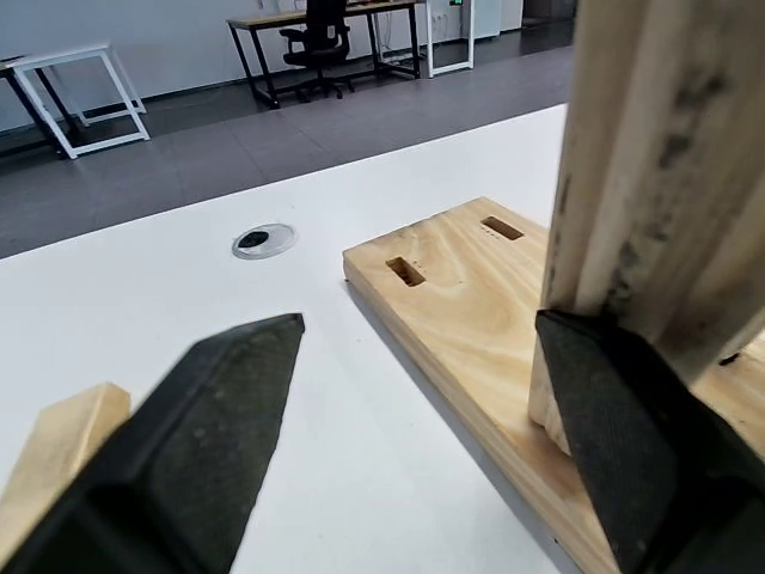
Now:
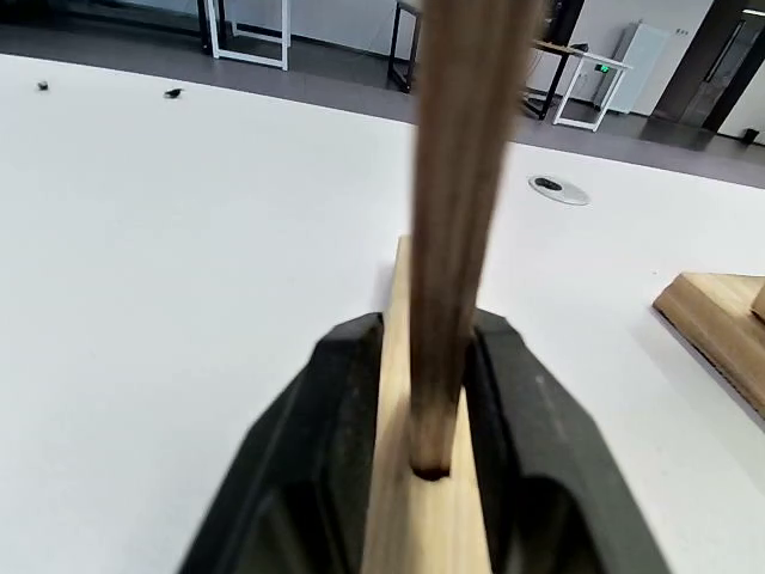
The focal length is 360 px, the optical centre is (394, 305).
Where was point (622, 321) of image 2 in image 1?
hidden
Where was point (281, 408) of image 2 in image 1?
on the gripper
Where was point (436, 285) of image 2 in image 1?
moved
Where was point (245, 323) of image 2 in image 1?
out of view
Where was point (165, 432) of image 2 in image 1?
out of view
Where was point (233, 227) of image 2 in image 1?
out of view
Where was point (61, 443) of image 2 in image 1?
out of view
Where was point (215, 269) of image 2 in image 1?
out of view
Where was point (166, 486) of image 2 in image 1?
out of view
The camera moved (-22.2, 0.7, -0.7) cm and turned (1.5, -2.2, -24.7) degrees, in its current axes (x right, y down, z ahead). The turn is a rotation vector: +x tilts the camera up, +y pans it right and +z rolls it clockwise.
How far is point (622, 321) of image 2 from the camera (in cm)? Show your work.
Same point in image 1: hidden, so can't triangulate
Depth ≈ 25.2 cm
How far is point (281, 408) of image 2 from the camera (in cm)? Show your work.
Same point in image 1: it moves with the camera, so can't triangulate
Depth ≈ 6.2 cm
